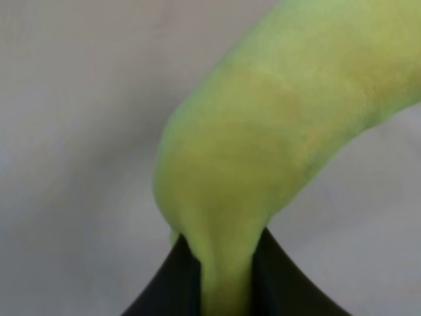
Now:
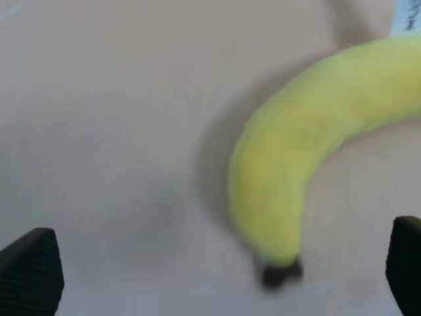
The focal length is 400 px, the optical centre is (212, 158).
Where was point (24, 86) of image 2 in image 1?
[78, 133]
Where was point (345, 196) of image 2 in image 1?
[333, 219]
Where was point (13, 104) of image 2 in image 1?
[68, 147]
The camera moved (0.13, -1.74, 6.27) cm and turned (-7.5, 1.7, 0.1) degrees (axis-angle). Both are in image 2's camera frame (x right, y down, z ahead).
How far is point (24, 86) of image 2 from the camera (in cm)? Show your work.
Match in image 1: (78, 133)
Lens distortion: small
Without the rotation = (78, 133) rotated by (7.5, -1.7, -0.1) degrees = (62, 79)
Disparity in x = 62 − 24 = 38 px
Pixels from centre = 62 − 212 = -150 px
Depth = (focal length × move right − pixels from centre × move ahead) ÷ disparity = (400 × 0.13 − (-150) × 6.27) ÷ 38 = (52 − (-940.5)) ÷ 38 = 992.5 ÷ 38 = 26.1 cm
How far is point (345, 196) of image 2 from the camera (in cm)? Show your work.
Match in image 1: (333, 219)
Lens distortion: small
Without the rotation = (333, 219) rotated by (7.5, -1.7, -0.1) degrees = (319, 166)
Disparity in y = 166 − 196 = -30 px
Pixels from centre = 166 − 158 = 8 px
Depth = (focal length × move down − pixels from centre × move ahead) ÷ disparity = (400 × (-1.74) − 8 × 6.27) ÷ (-30) = (-696 − 50.16) ÷ (-30) = -746.16 ÷ (-30) = 24.9 cm
